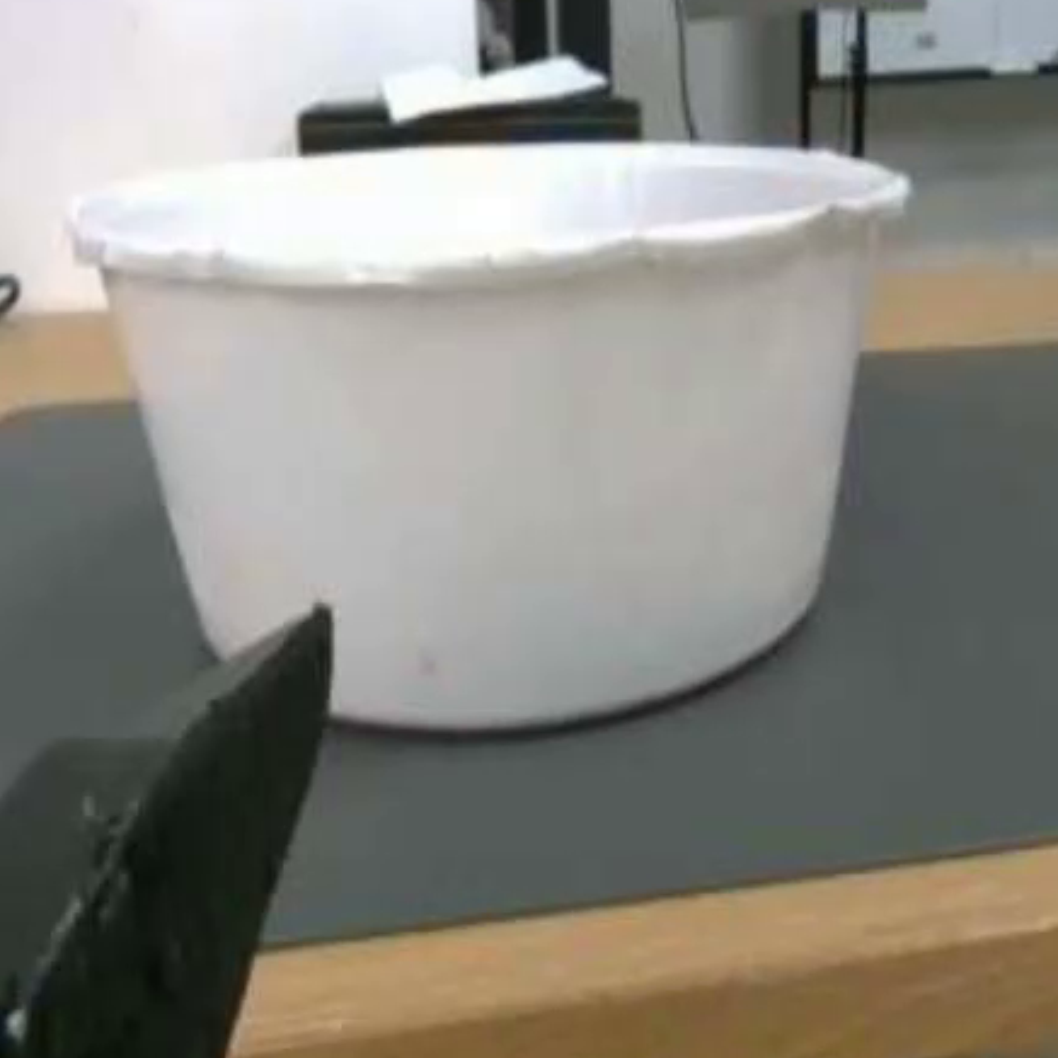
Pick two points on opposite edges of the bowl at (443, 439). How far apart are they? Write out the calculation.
Actual size ≈ 18.4 cm
Opposite edges: (150, 449), (847, 427)
Size in pixels = √((847 − 150)² + (449 − 427)²) = 697 px
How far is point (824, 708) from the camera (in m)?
0.325
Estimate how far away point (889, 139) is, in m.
3.025
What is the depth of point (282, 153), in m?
0.795
